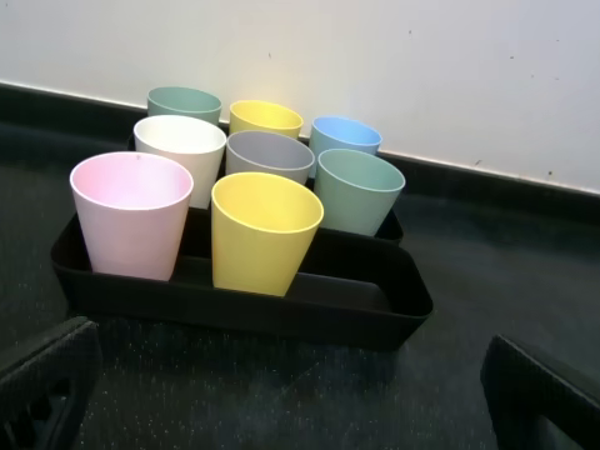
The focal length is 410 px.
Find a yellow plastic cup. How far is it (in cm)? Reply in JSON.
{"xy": [266, 208], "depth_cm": 31.1}
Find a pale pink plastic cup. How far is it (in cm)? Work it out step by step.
Location: (133, 186)
Endpoints: (118, 274), (135, 153)
Size in the image = sqrt((135 - 118)^2 + (274 - 153)^2) = 122 px
Physical size ≈ 8.8 cm
Distance = focal length * physical size / size in the image = 410 * 8.8 / 122 = 29.6 cm
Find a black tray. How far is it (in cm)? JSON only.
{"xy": [355, 289], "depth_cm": 35.3}
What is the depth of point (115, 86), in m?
0.466
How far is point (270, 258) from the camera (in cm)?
26.1
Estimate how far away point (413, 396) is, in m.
0.274
